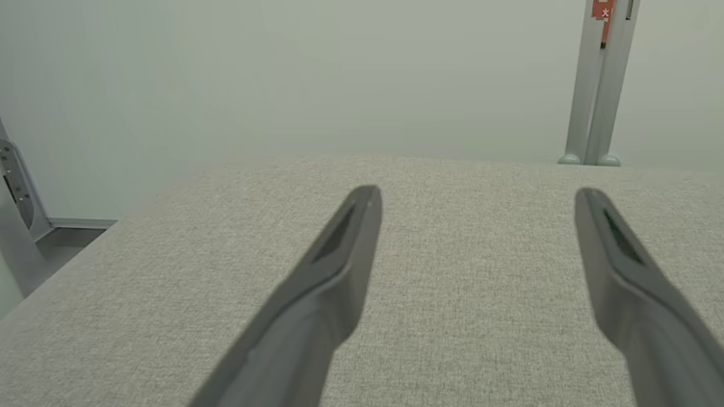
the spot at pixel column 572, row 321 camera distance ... 10in
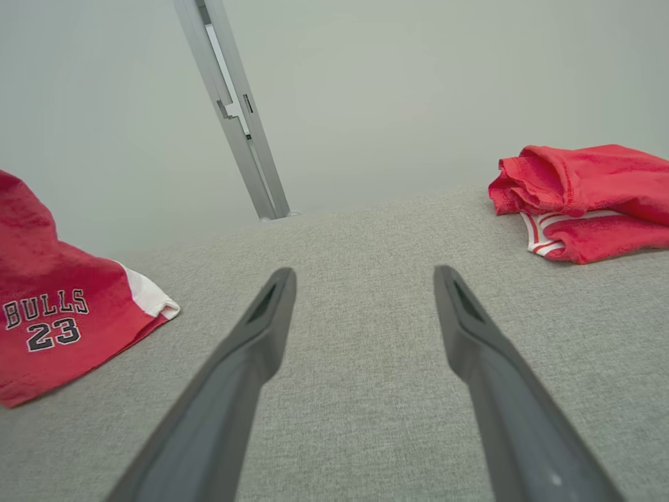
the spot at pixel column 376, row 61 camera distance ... 25in
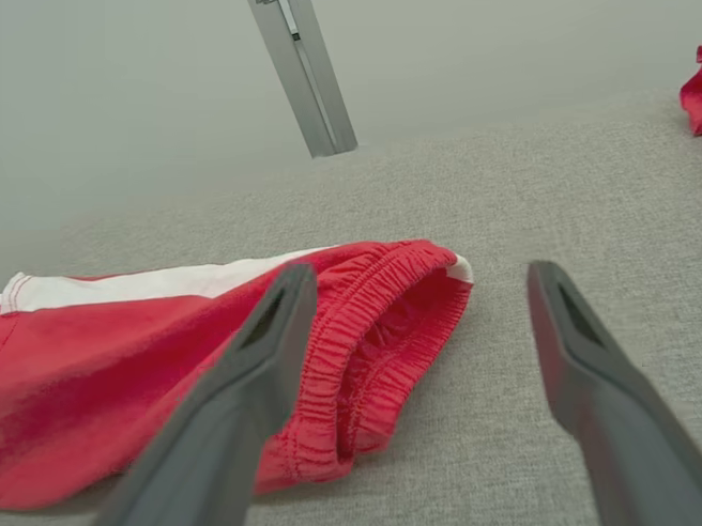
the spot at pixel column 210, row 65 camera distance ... 29in
